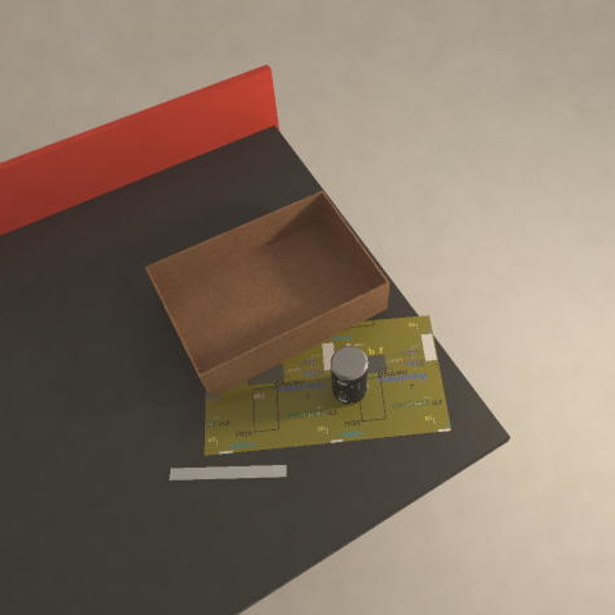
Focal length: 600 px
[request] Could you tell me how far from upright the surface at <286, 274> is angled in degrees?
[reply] 90
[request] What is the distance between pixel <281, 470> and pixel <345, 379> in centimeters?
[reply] 20
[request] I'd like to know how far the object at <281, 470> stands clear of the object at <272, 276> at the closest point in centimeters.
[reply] 13
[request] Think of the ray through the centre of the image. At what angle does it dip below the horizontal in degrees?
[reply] 59
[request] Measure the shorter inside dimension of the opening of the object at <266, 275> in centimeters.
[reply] 26
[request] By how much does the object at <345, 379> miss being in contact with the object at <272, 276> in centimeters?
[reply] 8
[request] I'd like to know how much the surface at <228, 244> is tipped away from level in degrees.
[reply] 90
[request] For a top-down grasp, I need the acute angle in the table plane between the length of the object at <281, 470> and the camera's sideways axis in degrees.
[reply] 1
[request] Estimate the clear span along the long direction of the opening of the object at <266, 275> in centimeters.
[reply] 39
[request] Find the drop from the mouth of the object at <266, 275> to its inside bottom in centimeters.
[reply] 9
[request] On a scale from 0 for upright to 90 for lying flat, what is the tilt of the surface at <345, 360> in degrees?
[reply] 90
